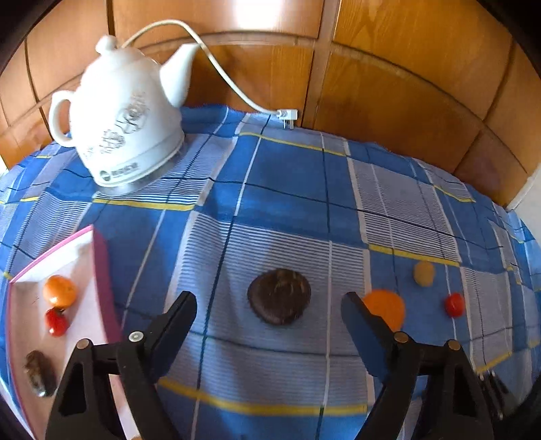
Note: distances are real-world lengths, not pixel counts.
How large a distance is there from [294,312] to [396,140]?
1.248ft

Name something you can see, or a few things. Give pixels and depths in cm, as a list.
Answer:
- dark brown fruit (279,296): 13.9 cm
- orange (387,306): 13.0 cm
- pink-edged tray (101,278): 13.4 cm

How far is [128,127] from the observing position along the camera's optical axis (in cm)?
15.5

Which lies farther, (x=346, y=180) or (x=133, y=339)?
(x=346, y=180)

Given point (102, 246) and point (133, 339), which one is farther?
point (102, 246)

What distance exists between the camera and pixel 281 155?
0.849 ft

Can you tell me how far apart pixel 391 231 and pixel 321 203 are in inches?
3.56

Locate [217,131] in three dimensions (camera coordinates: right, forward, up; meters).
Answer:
(-0.080, 0.289, 0.163)

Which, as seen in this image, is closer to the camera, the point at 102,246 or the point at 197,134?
the point at 102,246

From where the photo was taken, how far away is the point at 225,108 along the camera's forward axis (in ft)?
1.037

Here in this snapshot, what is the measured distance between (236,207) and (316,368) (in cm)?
16.1

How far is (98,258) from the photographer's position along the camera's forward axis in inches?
5.52

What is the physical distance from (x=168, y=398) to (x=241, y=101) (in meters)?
0.409

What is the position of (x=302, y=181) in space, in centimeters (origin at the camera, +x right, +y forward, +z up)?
(3.9, 23.6, 6.4)

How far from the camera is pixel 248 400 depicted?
4.39 inches

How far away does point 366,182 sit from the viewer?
0.254 metres

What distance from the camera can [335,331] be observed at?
0.149 meters

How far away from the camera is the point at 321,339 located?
144 millimetres
